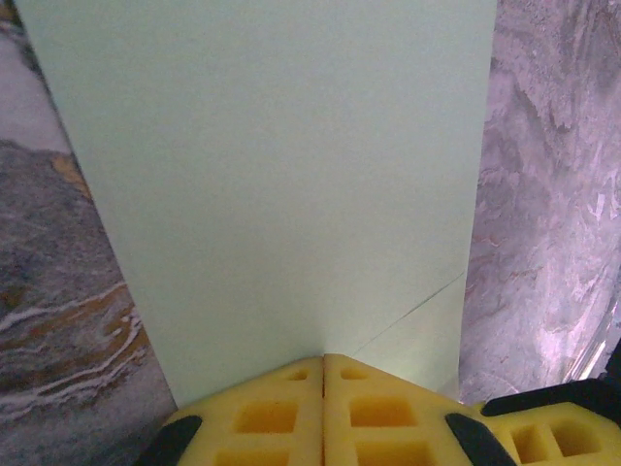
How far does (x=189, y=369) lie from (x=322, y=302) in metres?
0.033

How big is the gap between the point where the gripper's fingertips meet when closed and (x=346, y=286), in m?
0.023

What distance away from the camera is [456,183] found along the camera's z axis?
0.390 feet

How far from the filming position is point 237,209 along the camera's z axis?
66 millimetres

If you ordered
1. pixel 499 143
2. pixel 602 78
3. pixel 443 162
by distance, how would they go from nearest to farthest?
pixel 443 162, pixel 499 143, pixel 602 78

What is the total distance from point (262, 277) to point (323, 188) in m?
0.022

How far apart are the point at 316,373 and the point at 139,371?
0.114ft

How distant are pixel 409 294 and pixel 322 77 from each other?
0.232 ft

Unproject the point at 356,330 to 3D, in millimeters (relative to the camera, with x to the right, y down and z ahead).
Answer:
(11, 26, 101)

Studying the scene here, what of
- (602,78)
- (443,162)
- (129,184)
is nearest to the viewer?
(129,184)

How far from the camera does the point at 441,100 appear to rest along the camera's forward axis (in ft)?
0.335

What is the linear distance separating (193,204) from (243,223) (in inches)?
0.41

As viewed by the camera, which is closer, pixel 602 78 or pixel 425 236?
pixel 425 236

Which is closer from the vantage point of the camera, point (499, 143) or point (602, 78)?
point (499, 143)

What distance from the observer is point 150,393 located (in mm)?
63

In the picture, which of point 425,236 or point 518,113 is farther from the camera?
point 518,113

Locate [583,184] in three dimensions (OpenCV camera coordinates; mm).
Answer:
(170, -31, 238)

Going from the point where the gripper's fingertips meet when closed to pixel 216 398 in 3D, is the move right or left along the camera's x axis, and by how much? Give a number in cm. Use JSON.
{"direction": "left", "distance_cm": 1.9}

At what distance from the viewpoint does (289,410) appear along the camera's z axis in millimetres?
70

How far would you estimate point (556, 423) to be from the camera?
0.368 feet

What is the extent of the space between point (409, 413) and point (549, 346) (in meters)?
0.288

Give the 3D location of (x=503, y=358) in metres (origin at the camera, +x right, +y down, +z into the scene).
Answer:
(0.104, 0.069, 0.209)

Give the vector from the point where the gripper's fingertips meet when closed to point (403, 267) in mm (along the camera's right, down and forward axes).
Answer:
(24, -25, 17)

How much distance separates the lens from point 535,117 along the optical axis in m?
0.153

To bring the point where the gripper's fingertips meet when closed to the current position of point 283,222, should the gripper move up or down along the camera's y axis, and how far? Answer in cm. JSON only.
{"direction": "up", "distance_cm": 3.7}

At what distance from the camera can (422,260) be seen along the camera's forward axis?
116mm

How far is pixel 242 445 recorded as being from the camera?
58 mm
